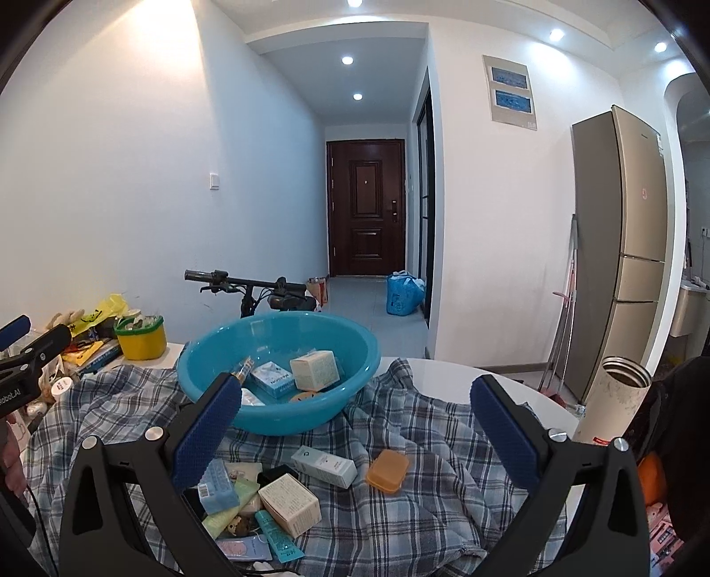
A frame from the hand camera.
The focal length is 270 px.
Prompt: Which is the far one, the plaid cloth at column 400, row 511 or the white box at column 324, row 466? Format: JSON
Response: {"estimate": "white box"}

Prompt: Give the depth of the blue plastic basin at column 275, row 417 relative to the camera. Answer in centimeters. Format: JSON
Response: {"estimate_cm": 28.5}

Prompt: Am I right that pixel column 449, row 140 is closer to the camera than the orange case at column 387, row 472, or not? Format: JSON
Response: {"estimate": false}

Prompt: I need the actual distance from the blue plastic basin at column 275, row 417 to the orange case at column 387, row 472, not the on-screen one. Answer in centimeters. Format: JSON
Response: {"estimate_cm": 14.3}

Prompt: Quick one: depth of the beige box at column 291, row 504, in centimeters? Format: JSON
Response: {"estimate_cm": 20.5}

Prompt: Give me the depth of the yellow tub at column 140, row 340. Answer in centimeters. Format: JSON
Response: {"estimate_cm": 50.9}

